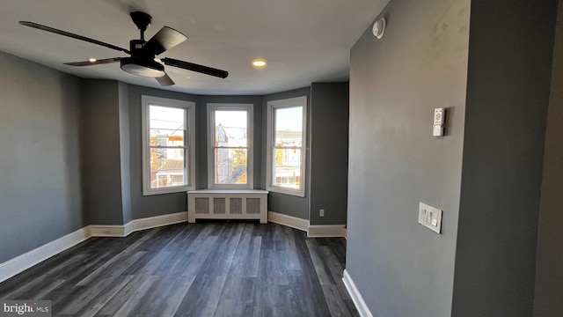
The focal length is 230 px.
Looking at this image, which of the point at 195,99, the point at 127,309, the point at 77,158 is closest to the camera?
the point at 127,309

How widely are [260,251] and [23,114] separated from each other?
331cm

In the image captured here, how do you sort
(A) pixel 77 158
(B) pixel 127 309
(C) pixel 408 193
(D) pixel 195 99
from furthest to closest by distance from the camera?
(D) pixel 195 99, (A) pixel 77 158, (B) pixel 127 309, (C) pixel 408 193

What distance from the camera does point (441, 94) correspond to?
1100mm

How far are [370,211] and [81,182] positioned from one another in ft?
13.5

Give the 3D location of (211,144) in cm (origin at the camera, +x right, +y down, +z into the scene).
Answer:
(-139, -27, 466)

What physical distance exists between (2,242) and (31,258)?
0.41 m

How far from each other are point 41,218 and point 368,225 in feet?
12.8

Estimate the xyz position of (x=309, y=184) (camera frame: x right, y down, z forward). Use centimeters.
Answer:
(47, 44, 399)

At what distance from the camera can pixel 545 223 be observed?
1058 mm

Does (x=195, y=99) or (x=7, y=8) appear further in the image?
(x=195, y=99)

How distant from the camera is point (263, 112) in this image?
4555mm

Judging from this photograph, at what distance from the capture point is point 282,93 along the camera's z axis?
14.1 ft

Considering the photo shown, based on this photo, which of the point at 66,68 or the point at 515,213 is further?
the point at 66,68

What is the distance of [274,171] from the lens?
454 centimetres

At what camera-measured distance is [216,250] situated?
328cm

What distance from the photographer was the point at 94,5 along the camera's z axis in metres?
1.65

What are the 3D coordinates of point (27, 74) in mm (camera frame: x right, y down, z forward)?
(-2996, -992, 2768)

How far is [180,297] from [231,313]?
1.91 feet

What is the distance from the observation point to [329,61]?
2.72 meters

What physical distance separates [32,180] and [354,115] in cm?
385

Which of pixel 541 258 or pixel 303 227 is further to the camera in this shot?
pixel 303 227

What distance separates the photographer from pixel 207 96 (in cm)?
458
